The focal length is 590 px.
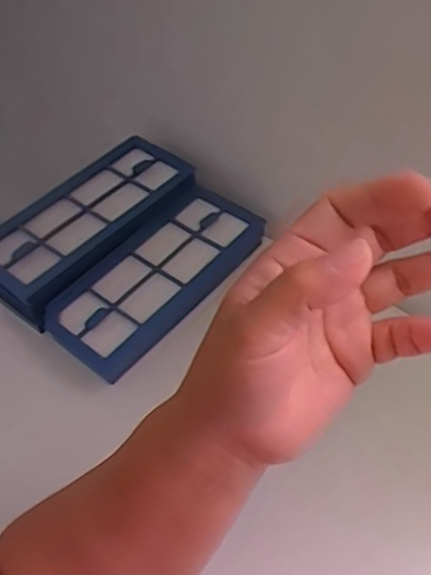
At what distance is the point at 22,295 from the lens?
1.572ft

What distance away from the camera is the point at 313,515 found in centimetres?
38.5

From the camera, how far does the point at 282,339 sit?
210 mm

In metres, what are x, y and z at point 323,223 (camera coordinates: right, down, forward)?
(0.044, -0.026, 0.240)

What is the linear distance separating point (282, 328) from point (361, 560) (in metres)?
0.25

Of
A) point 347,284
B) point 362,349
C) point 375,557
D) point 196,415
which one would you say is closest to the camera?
point 347,284

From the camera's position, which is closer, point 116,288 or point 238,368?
point 238,368

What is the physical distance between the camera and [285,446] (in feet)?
0.80

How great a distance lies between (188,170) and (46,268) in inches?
6.62

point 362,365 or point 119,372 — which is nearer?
point 362,365

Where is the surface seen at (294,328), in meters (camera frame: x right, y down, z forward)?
(0.028, 0.015, 0.209)

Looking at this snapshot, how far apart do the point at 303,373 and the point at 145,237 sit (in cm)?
32.7

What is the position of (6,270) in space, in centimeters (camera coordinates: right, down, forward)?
(-17.6, -1.4, 49.6)

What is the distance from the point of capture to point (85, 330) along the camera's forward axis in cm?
47.6

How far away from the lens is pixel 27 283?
0.48 metres

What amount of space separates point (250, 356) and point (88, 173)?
1.351ft

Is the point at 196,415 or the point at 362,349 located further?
the point at 362,349

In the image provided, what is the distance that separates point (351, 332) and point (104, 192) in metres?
0.36

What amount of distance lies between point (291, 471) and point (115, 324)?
185mm

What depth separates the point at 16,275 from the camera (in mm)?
484

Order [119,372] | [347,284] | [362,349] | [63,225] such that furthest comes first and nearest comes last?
1. [63,225]
2. [119,372]
3. [362,349]
4. [347,284]

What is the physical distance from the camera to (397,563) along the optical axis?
38.1cm

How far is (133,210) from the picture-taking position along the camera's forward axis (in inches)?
20.93
